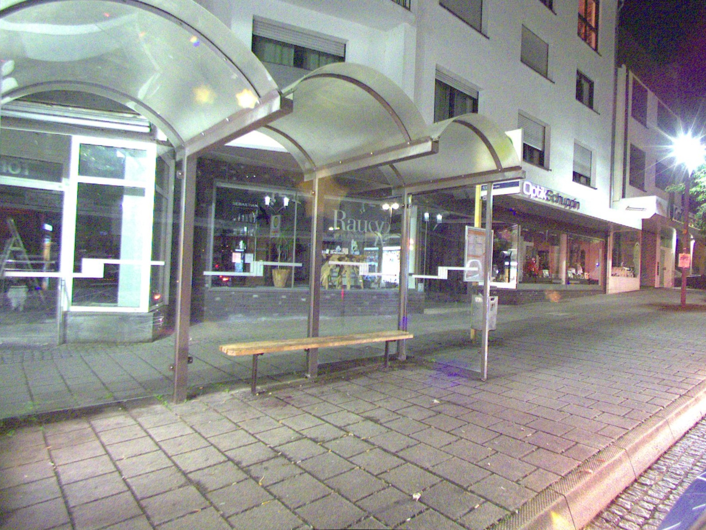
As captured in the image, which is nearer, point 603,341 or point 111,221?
point 111,221

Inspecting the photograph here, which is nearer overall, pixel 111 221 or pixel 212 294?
pixel 111 221

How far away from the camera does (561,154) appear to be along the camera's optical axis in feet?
49.9

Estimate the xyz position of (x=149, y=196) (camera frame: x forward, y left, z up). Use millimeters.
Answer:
(7988, 3683, 1192)

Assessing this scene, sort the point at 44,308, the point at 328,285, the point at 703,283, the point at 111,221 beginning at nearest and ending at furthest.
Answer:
the point at 111,221 → the point at 44,308 → the point at 328,285 → the point at 703,283

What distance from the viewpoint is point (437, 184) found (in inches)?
220

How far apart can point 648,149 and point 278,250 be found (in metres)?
17.7

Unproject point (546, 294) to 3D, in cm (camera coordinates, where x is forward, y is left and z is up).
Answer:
(1491, -663, -98)

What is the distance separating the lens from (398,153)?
4075 millimetres

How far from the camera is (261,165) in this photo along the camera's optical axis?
9.19m

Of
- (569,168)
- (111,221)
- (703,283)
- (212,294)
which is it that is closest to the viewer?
(111,221)

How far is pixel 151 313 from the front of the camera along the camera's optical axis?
681 cm

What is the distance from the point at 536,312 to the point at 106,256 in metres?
10.4

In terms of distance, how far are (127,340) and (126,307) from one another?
48 centimetres

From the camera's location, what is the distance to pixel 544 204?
1272 centimetres

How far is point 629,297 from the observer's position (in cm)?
1599

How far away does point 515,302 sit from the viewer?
45.0 feet

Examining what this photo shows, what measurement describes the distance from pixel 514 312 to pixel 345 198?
520 cm

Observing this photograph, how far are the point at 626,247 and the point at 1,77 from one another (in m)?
24.5

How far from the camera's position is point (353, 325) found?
8800 millimetres

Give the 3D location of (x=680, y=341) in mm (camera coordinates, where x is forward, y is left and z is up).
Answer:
(7468, -5636, -1257)

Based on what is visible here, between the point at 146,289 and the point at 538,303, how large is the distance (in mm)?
11202

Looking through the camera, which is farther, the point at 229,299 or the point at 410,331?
the point at 229,299
